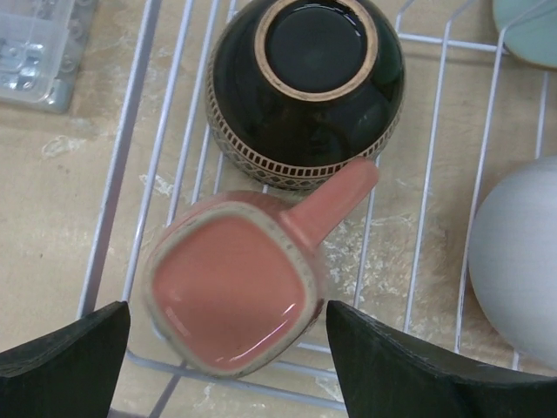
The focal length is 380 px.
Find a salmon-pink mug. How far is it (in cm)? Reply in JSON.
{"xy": [235, 269], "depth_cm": 11.6}
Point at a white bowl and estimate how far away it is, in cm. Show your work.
Position in the image: (532, 228)
Edge pixels: (530, 164), (530, 355)
Span in pixels = 355 − 164 = 191 px
Physical span ≈ 9.6 cm
Distance = focal length × physical span / span in pixels = 380 × 9.6 / 191 = 19.1 cm
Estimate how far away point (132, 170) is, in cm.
25.8
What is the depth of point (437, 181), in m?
0.241
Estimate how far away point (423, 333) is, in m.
0.230
